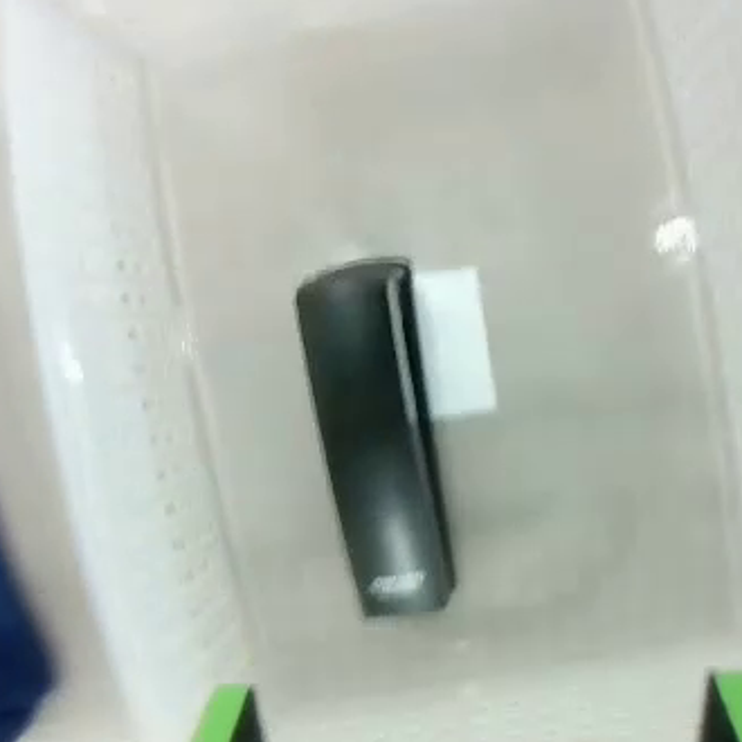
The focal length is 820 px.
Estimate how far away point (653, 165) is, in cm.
26.9
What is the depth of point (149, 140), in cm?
27.0
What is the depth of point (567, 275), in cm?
27.7
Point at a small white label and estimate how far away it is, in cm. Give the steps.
Pixel: (448, 293)
Edges: (443, 271), (464, 413)
Size in pixels = sqrt((464 - 443)**2 + (413 - 271)**2) = 144 px
Real size ~ 5.0 cm
Distance = focal length * real size / size in pixels = 820 * 5.0 / 144 = 28.5 cm
